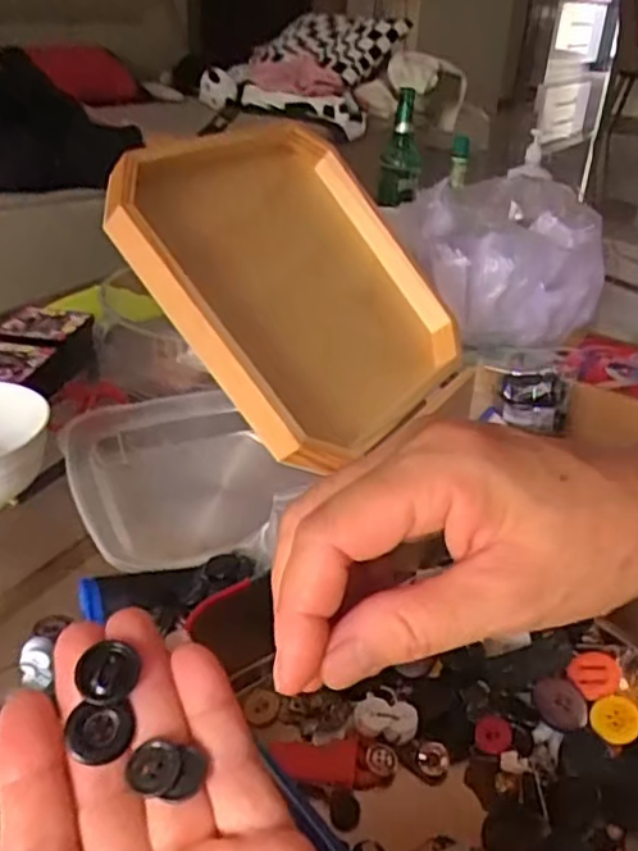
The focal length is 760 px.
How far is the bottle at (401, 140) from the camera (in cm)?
133.4
